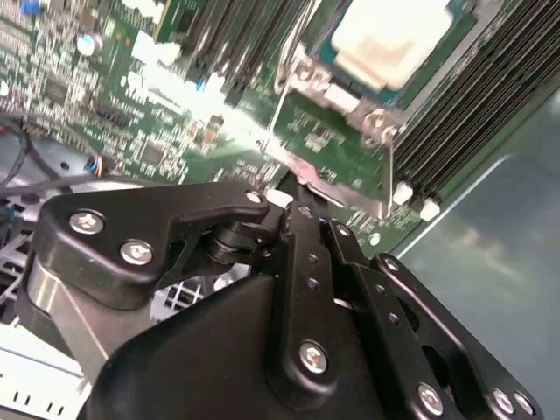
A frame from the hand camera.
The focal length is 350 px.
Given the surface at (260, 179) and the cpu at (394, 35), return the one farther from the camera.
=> the surface at (260, 179)
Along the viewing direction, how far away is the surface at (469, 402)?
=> 3.2 in
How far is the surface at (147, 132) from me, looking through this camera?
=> 7.7 in
